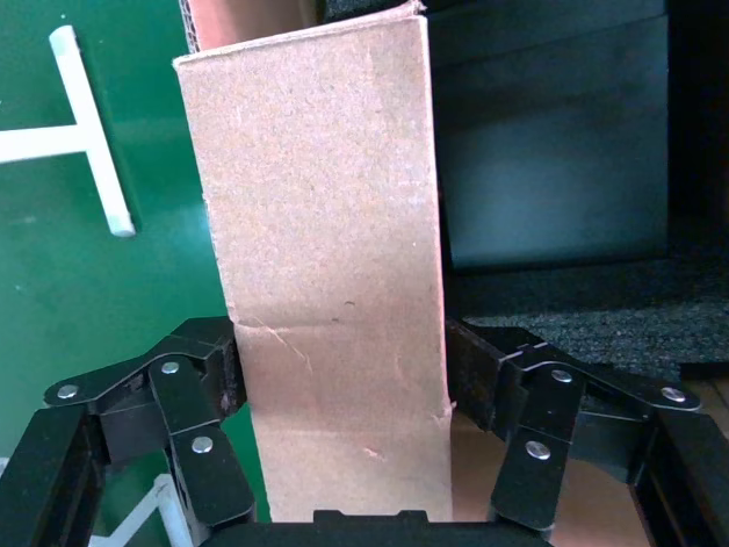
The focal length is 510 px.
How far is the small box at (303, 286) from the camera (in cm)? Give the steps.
True span ≈ 5.6 cm
Edges: (226, 303), (440, 258)
Span in the image = √((440 − 226)² + (303 − 258)²) = 219 px
Depth = focal length × true span / span in the image = 510 × 5.6 / 219 = 13.0 cm
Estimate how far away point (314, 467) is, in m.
0.147
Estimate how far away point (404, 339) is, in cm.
12.8
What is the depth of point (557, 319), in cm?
33.9
